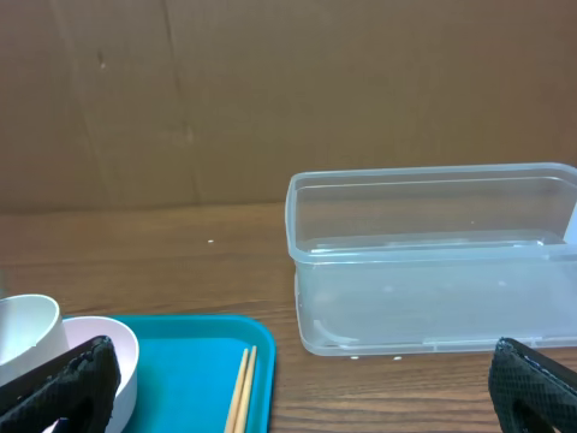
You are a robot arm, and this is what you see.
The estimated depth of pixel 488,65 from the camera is 53.8 cm.
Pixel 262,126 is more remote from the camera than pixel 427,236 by 11.2 cm.
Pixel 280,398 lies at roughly 30.1 cm from the camera.
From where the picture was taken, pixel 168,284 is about 45.1 cm away.
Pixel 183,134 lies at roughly 59.3 cm from the camera.
